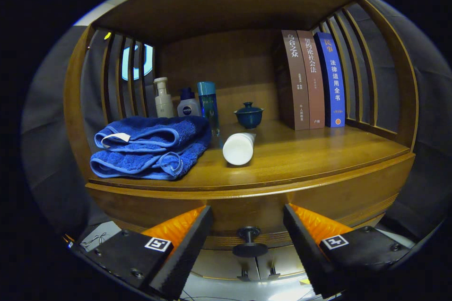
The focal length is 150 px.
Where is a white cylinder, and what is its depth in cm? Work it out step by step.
Position in the image: (238, 148)
Edge pixels: (223, 146), (253, 150)
Size in pixels = √((253 - 223)² + (150 - 146)²) = 30 px
True size ≈ 3.6 cm
Distance = focal length · true size / size in pixels = 150 · 3.6 / 30 = 18.0 cm
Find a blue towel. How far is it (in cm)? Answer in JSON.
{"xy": [160, 134], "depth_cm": 18.4}
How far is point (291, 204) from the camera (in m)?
0.14
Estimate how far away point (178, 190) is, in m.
0.15
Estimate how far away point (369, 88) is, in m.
0.22
